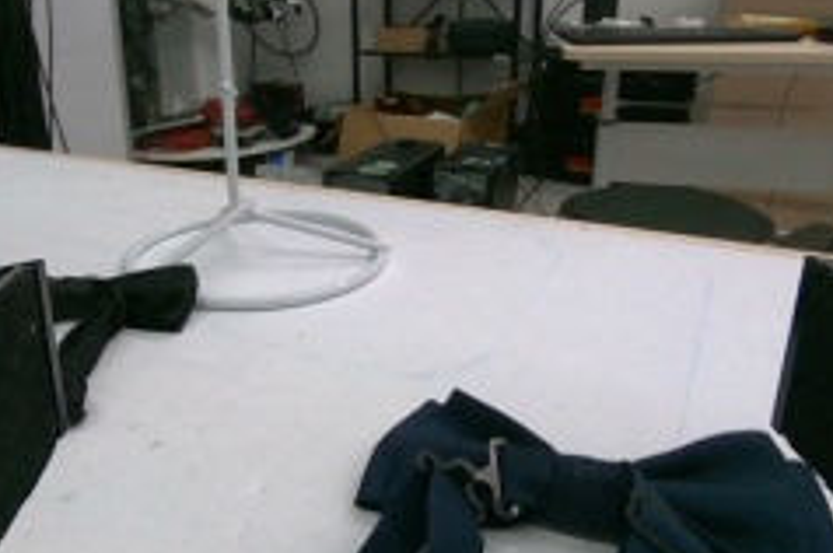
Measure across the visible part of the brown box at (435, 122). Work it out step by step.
True size ~ 61.4 cm
Opposite edges: (342, 131), (509, 115)
Size in the image = sqrt((509 - 342)**2 + (131 - 115)**2) = 168 px
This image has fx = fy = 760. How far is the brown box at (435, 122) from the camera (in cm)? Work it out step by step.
Depth = focal length * true size / size in the image = 760 * 61.4 / 168 = 277.8 cm
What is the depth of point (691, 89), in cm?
240.6
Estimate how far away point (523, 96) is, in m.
2.828
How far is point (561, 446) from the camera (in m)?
0.239
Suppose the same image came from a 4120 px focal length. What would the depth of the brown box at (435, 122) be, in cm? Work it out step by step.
Depth = focal length * true size / size in the image = 4120 * 61.4 / 168 = 1505.8 cm
